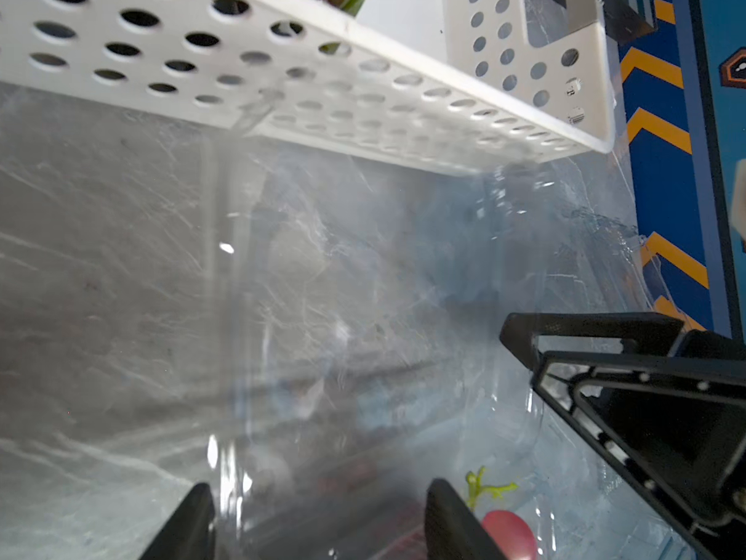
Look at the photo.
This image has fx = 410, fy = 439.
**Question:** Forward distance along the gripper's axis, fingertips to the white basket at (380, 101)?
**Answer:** That'd be 8.4 cm.

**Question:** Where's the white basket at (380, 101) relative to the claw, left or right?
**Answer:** That's right.

